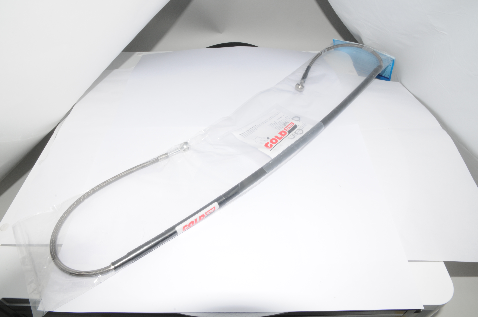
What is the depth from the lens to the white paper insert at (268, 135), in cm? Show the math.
Opposite edges: (232, 133), (314, 122)
Actual size across the view ≈ 13.5 cm
Size in the image = sqrt((314 - 232)^2 + (133 - 122)^2) = 83 px
Focal length ≈ 320 px
Depth = focal length * actual size / size in the image = 320 * 13.5 / 83 = 52.0 cm
